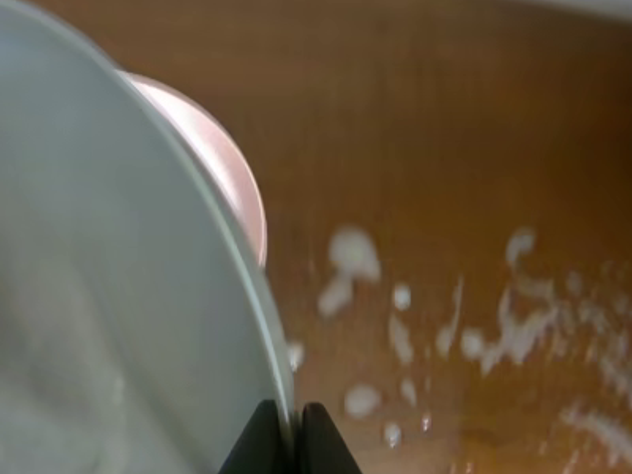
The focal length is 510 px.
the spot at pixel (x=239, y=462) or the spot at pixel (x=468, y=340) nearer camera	The spot at pixel (x=239, y=462).
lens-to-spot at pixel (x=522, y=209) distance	45.3 centimetres.
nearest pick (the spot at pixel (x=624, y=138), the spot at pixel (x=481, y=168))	The spot at pixel (x=481, y=168).
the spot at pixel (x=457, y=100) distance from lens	46.4 centimetres.
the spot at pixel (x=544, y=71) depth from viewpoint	51.8 centimetres.
